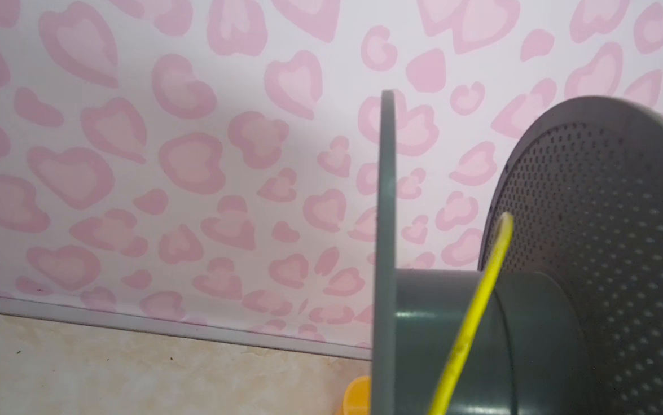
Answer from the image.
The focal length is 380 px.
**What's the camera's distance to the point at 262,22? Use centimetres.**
37.3 cm

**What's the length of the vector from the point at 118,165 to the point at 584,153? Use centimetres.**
44.3 cm

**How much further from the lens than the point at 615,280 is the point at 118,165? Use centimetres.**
34.7 cm

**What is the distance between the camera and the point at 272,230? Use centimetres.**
50.7 cm

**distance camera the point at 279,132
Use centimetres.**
43.3 cm

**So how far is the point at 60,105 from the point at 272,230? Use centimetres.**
23.8 cm

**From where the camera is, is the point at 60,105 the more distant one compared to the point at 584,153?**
Yes

